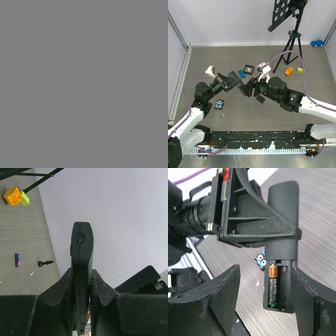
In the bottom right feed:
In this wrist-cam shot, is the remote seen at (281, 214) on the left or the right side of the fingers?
Right.
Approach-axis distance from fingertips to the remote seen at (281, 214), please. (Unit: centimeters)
6.2 centimetres.
